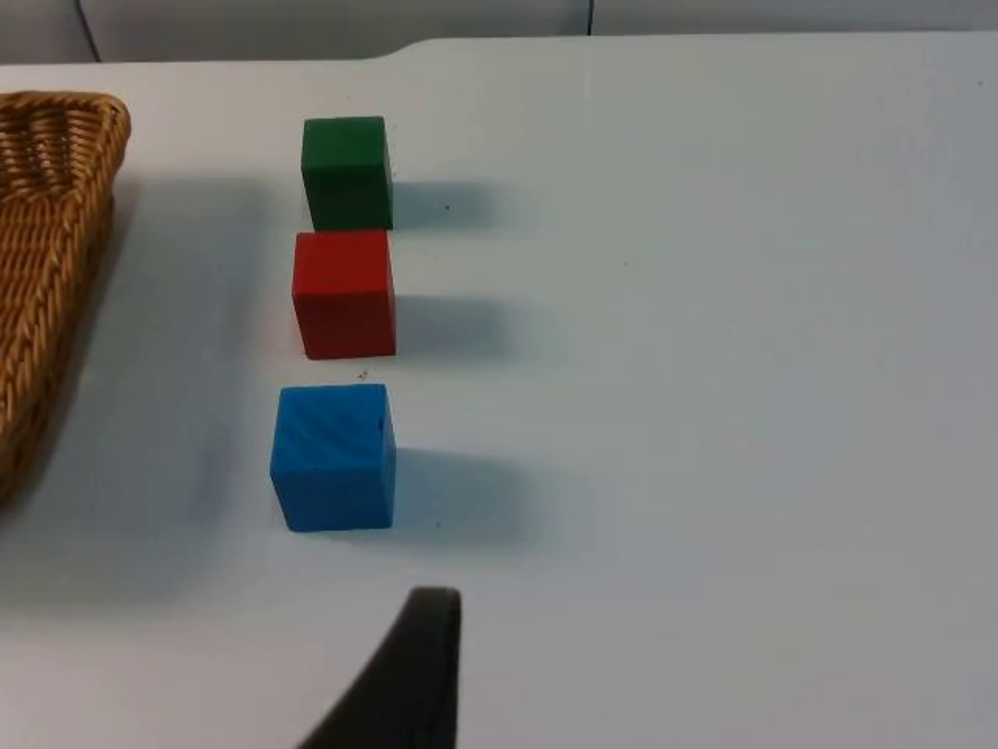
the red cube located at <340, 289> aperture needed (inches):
2.0
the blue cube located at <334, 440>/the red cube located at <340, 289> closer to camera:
blue cube
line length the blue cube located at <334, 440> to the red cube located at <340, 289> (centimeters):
10.3
